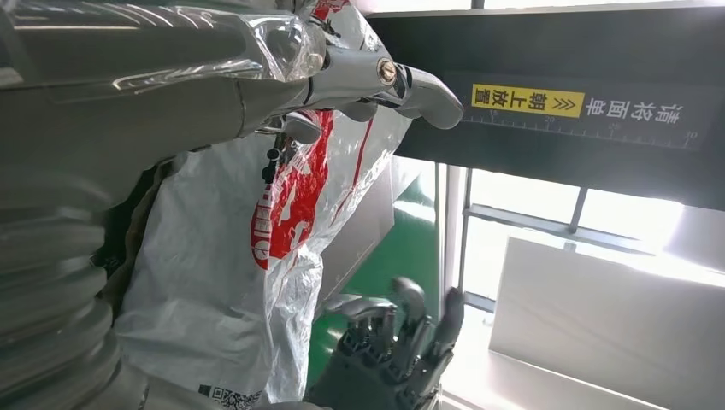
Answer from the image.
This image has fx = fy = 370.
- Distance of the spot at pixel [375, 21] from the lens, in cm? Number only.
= 37.0
